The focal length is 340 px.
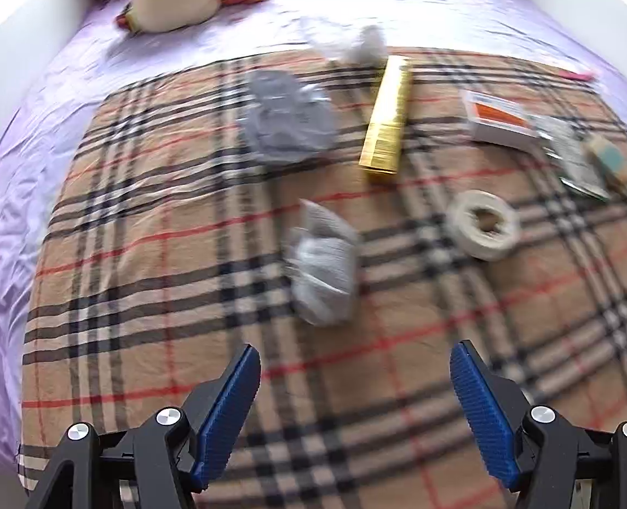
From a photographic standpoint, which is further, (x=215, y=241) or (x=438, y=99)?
(x=438, y=99)

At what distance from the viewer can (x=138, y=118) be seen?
25.1 cm

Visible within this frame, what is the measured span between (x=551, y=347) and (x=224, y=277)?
0.178m

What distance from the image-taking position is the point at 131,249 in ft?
0.597

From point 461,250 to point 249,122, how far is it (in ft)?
0.476

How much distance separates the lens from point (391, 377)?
14.2cm

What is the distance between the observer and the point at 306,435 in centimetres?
13.2

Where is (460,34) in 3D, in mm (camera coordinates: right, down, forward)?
(442, -711, 828)

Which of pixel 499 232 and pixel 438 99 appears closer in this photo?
pixel 499 232

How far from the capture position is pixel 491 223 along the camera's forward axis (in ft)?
0.579

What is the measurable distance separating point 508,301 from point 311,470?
0.130 meters

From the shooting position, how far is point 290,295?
0.539 feet

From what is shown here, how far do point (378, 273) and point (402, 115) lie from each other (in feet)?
0.392

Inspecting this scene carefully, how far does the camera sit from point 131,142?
234mm

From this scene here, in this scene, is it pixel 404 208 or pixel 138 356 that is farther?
pixel 404 208

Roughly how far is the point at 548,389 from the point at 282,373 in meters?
0.134

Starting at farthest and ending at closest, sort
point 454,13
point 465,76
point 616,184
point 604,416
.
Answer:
point 454,13 > point 465,76 > point 616,184 > point 604,416

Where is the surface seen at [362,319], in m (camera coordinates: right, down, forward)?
(0.023, 0.031, 0.157)

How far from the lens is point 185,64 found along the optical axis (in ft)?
2.405

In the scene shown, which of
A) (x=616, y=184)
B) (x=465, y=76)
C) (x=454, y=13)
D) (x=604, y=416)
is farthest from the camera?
(x=454, y=13)

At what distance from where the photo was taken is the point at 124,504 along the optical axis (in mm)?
113

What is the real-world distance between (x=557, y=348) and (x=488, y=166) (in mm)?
129

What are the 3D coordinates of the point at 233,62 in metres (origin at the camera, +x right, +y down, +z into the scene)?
(-0.084, -0.186, 0.284)
